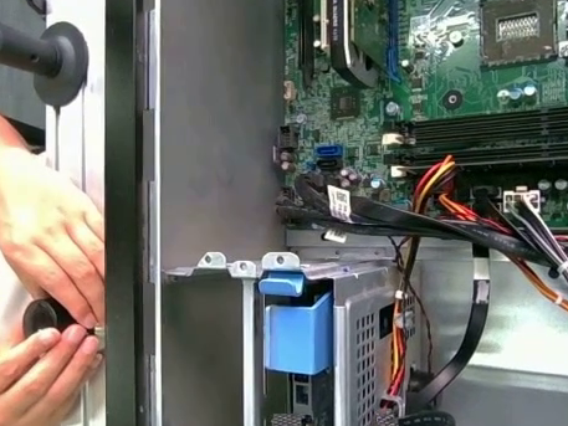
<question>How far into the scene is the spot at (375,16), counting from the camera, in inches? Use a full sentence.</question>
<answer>Looking through the camera, the spot at (375,16) is about 11.5 inches away.</answer>
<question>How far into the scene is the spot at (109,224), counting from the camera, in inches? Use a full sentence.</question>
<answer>The estimated depth of the spot at (109,224) from the camera is 8.7 inches.</answer>
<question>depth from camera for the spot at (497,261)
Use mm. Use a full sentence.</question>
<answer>The z-distance from the camera to the spot at (497,261) is 305 millimeters.</answer>
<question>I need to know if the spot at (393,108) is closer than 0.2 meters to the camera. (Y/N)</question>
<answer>N</answer>
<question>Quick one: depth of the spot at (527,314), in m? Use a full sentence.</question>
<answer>The range from the camera to the spot at (527,314) is 0.295 meters.</answer>
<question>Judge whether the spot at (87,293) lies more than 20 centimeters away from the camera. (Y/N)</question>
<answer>Y</answer>
